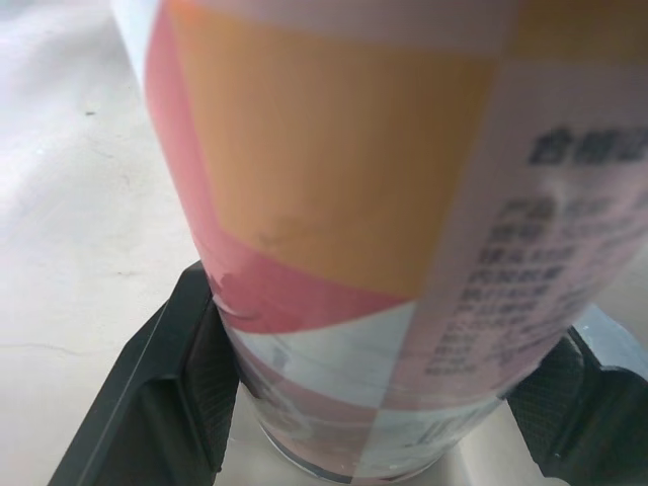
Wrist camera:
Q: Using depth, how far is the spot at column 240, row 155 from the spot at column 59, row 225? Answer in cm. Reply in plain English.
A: approx 11.5cm
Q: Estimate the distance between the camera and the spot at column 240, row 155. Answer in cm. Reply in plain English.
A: I'd estimate 4.5cm.
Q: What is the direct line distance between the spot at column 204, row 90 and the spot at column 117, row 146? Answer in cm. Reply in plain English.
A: Roughly 13.5cm.
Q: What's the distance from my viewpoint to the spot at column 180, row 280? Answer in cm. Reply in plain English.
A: It's 7.1cm away.
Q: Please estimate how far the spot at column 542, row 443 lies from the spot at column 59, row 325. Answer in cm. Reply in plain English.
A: Estimated: 11.6cm.
